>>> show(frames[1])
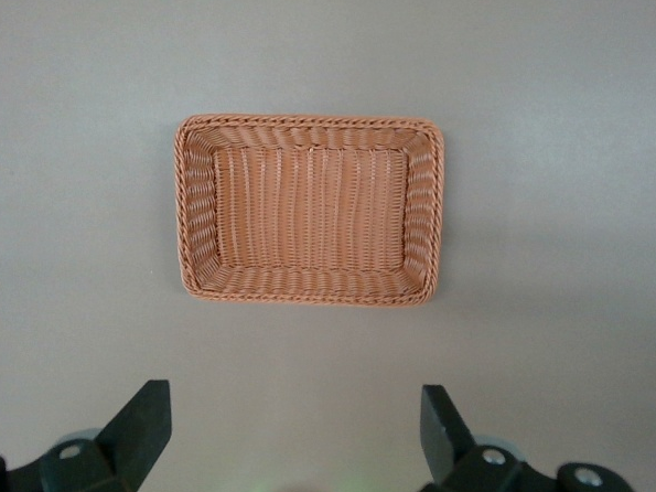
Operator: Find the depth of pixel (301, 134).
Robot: 56.4 centimeters
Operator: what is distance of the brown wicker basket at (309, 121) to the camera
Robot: 54.1 centimeters
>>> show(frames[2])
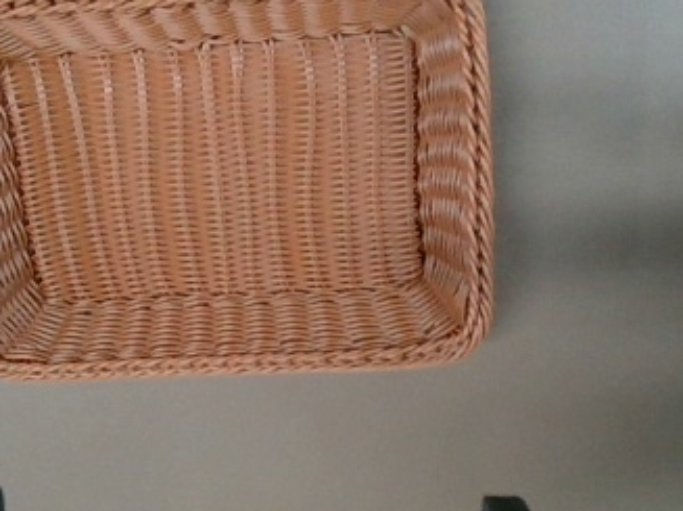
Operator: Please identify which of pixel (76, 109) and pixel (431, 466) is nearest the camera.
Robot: pixel (76, 109)
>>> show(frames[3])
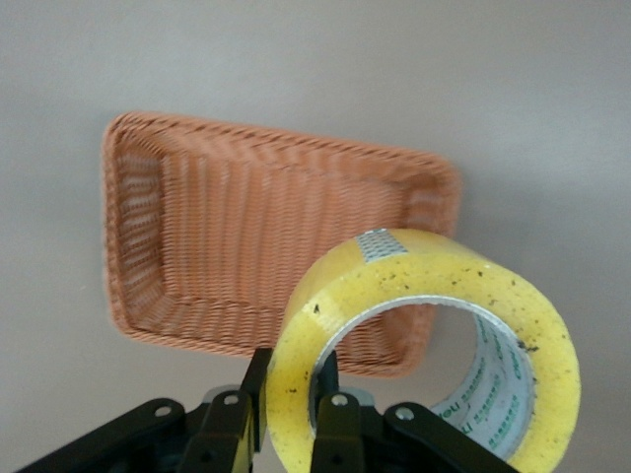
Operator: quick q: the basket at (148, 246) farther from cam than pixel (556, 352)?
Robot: yes
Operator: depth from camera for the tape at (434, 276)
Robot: 12.2 centimeters
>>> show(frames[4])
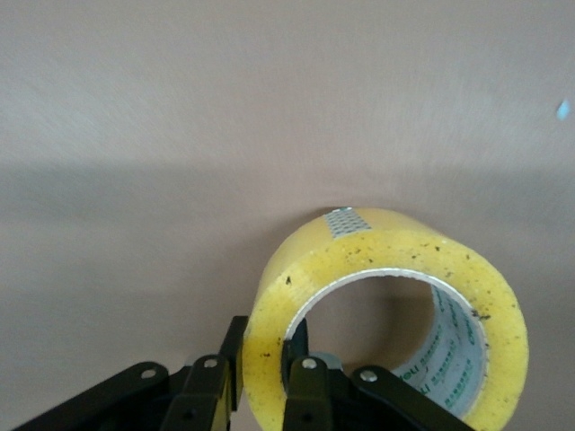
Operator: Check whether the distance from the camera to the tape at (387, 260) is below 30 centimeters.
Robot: yes
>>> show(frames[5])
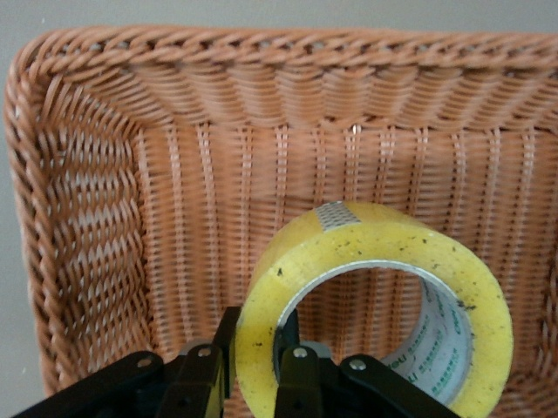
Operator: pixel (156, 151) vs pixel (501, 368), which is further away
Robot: pixel (156, 151)
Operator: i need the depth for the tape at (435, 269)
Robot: 12.4 centimeters
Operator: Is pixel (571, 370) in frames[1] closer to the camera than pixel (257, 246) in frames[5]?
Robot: no
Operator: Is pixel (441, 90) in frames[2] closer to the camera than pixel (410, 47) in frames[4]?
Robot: no
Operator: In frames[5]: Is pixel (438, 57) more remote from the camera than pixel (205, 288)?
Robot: no
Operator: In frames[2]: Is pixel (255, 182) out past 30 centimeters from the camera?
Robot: yes
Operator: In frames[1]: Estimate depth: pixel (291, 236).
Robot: 62.5 centimeters
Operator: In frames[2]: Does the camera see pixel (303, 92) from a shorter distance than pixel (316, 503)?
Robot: yes
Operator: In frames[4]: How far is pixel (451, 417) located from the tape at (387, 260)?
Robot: 5.0 centimeters
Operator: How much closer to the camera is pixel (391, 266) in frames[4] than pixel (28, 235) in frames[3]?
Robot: 33.8 centimeters
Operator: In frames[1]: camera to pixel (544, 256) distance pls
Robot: 62.5 centimeters
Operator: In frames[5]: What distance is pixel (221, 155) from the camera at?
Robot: 21.4 centimeters
